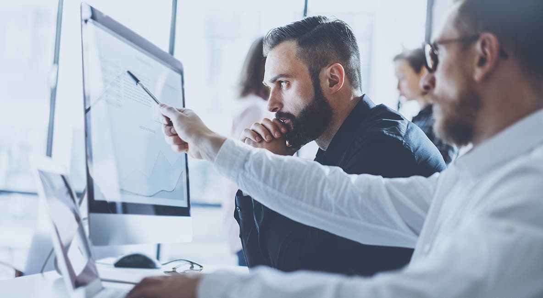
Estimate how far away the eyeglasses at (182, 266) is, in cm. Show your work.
Edges: (161, 266), (202, 265)
True size ≈ 11.5 cm
Size in pixels = sqrt((202 - 161)^2 + (266 - 265)^2) = 41 px
Focal length ≈ 470 px
Distance from the camera = focal length * true size / size in pixels = 470 * 11.5 / 41 = 131.8 cm
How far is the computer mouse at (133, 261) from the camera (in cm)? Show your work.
Edges: (113, 263), (159, 265)
True size ≈ 12.2 cm
Size in pixels = sqrt((159 - 113)^2 + (265 - 263)^2) = 46 px
Distance from the camera = focal length * true size / size in pixels = 470 * 12.2 / 46 = 124.7 cm
